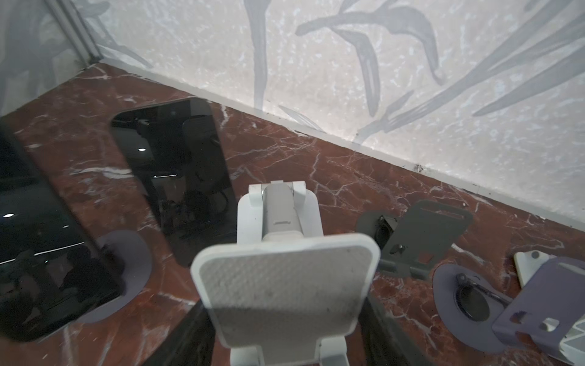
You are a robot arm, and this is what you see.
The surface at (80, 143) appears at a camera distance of 30.7 centimetres.
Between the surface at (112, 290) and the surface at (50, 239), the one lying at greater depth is the surface at (112, 290).
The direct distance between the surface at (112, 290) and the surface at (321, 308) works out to 18.4 centimetres.
